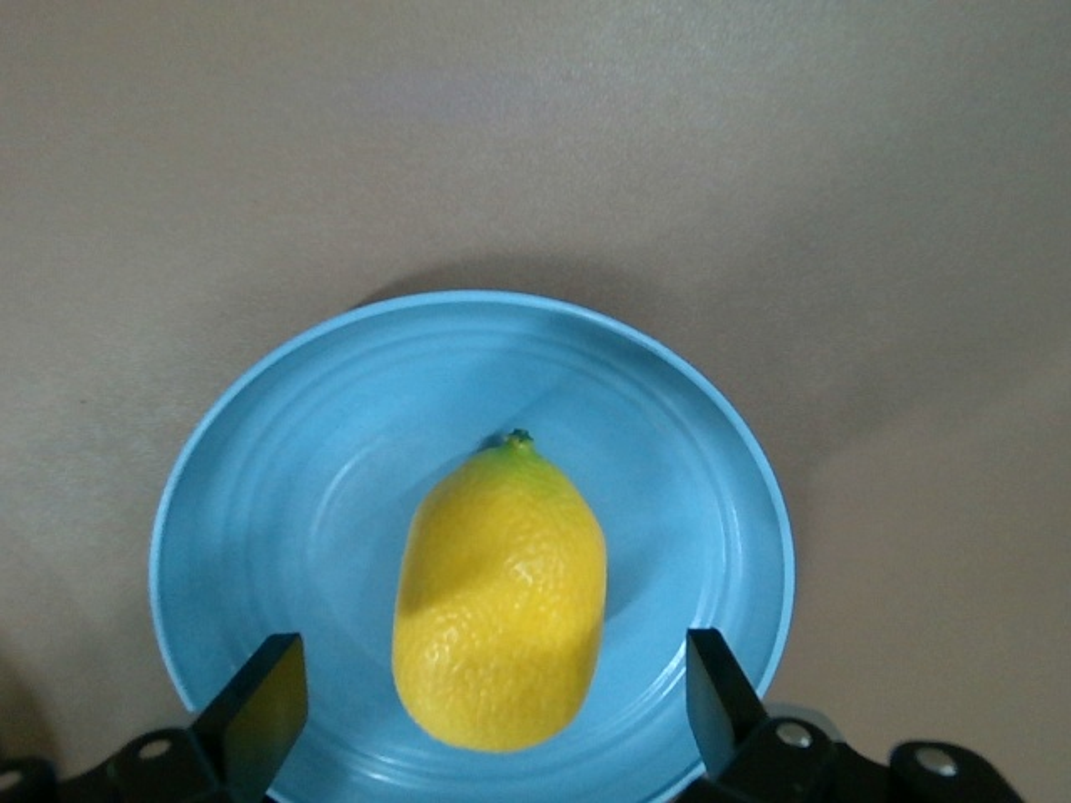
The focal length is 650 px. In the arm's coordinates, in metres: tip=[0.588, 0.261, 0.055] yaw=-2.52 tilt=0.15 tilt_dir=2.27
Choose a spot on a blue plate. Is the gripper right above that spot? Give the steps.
Blue plate: pixel (298, 480)
Where the gripper would land: (497, 639)
Offset right in the picture ~ -0.061 m
Offset up in the picture ~ 0.028 m
Picture right, in the arm's axes = (cos(yaw), sin(yaw)) = (cos(-2.52), sin(-2.52)) = (-0.813, -0.582)
Picture up, in the arm's axes = (-sin(yaw), cos(yaw)) = (0.582, -0.813)
Move = offset right * picture right + offset up * picture up = -0.061 * (-0.813, -0.582) + 0.028 * (0.582, -0.813) = (0.066, 0.013) m
Target = tip + move = (0.588, 0.261) + (0.066, 0.013) = (0.654, 0.274) m
Length of the move = sqrt(0.066**2 + 0.013**2) = 0.067 m
Lined up (within 0.02 m)? 0.067 >= 0.02, so no
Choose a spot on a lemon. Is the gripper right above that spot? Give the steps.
Lemon: pixel (499, 606)
Where the gripper would land: (497, 639)
Offset right in the picture ~ 0.002 m
Offset up in the picture ~ 0.020 m
Picture right, in the arm's axes = (cos(yaw), sin(yaw)) = (cos(-2.52), sin(-2.52)) = (-0.813, -0.582)
Picture up, in the arm's axes = (-sin(yaw), cos(yaw)) = (0.582, -0.813)
Move = offset right * picture right + offset up * picture up = 0.002 * (-0.813, -0.582) + 0.020 * (0.582, -0.813) = (0.010, -0.017) m
Target = tip + move = (0.588, 0.261) + (0.010, -0.017) = (0.598, 0.244) m
Length of the move = sqrt(0.010**2 + (-0.017)**2) = 0.01972 m
Lined up (within 0.02 m)? 0.01972 < 0.02, so yes
